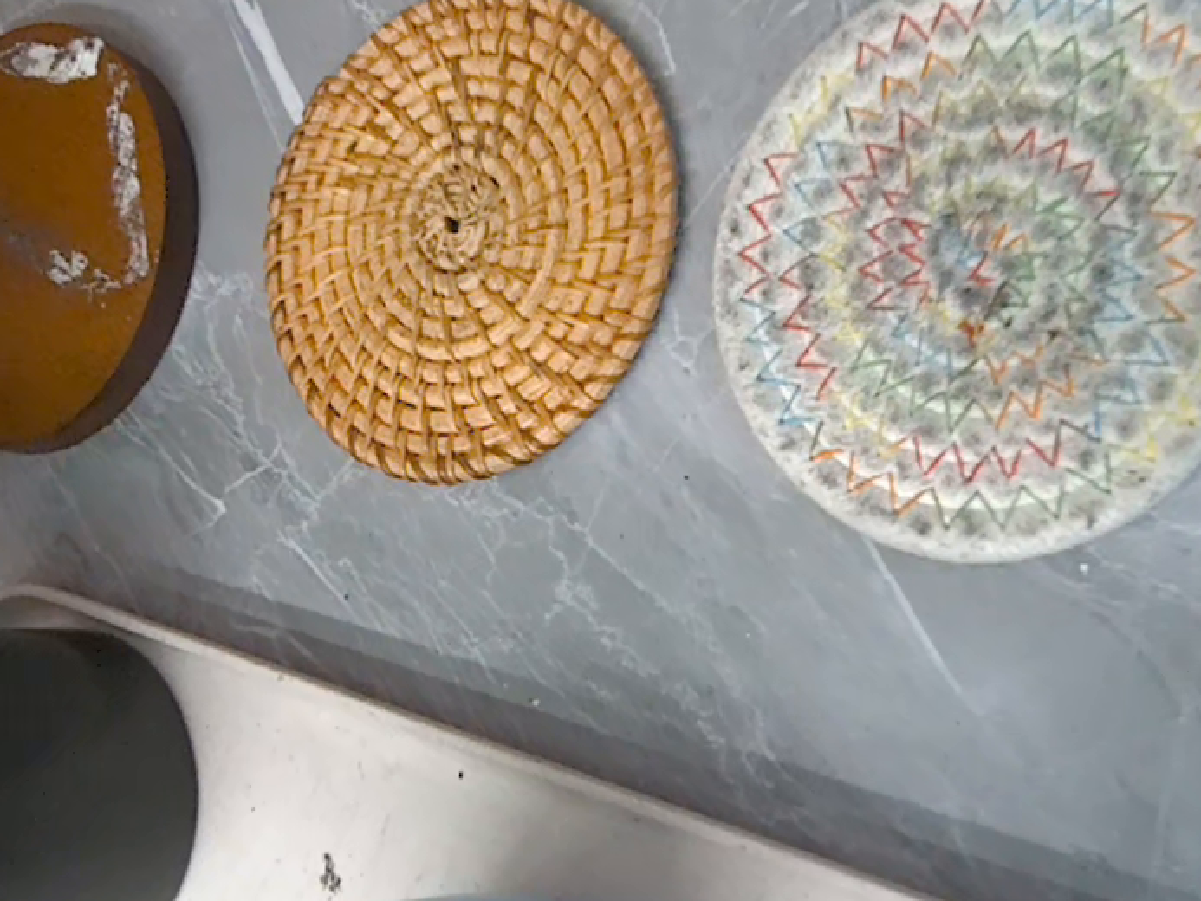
Looking at the picture, what's the actual width of the rattan coaster at (472, 201) in centimetres? Tell me briefly.
10.5 cm, roughly.
Estimate the real-world distance between the stitched spiral coaster at (1002, 208) and the rattan coaster at (472, 201). In centimetres, please. Tell me briefly.
~11.6 cm
Which sits closer to the camera, the stitched spiral coaster at (1002, 208) or the rattan coaster at (472, 201), in this frame? Answer in a sentence.
The closer one is the stitched spiral coaster.
